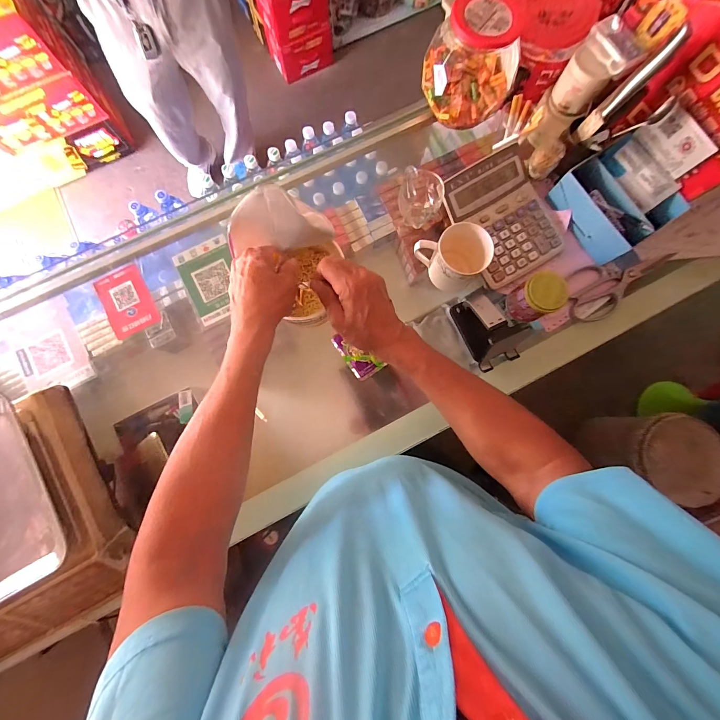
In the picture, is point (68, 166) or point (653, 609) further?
point (68, 166)

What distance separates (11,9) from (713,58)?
1.799 m

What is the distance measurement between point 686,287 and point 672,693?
0.570 metres

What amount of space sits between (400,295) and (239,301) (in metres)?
0.572

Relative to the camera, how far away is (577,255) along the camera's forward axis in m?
0.546

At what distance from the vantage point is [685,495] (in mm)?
1228

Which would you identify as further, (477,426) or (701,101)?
(701,101)

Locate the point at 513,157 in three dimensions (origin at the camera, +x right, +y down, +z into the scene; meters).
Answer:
(0.250, -0.330, 0.530)

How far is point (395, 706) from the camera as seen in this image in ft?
0.516

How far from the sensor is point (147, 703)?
0.615 feet

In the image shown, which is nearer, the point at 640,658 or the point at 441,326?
the point at 640,658

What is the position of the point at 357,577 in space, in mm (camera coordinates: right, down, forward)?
(-2, 159, 236)

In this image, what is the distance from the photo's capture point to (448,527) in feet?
0.884

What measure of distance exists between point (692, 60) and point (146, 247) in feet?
2.777

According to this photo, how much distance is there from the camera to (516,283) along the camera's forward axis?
0.554m

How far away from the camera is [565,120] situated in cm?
51.5

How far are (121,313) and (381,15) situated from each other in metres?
2.006

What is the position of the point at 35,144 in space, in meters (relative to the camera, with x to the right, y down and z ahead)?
(-1.329, -0.882, 1.330)

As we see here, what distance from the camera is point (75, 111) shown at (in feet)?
4.306

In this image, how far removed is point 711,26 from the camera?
0.393 metres

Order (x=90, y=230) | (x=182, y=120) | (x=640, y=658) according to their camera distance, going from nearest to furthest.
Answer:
(x=640, y=658)
(x=182, y=120)
(x=90, y=230)

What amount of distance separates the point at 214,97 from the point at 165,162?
0.622 metres

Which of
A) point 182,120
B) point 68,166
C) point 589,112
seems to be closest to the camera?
point 589,112
